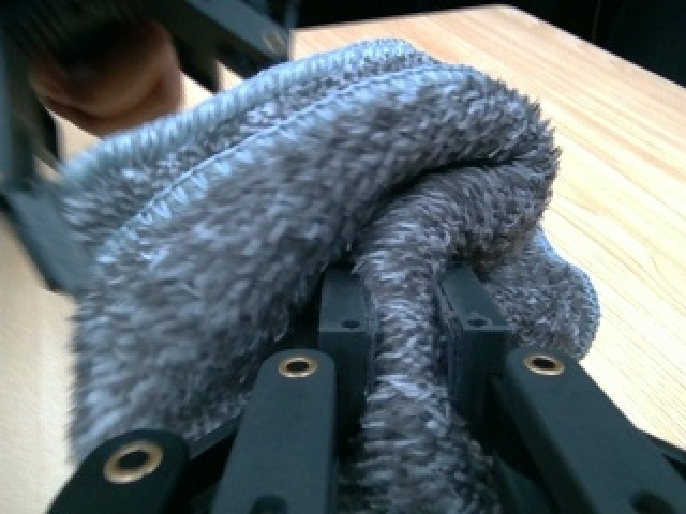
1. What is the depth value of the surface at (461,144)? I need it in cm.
Approximately 9.1cm.
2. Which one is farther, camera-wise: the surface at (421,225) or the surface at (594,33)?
The surface at (594,33).
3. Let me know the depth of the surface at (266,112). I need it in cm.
Approximately 9.0cm.
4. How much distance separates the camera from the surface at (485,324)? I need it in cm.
Approximately 7.7cm.
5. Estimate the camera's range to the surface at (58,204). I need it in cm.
Approximately 10.9cm.
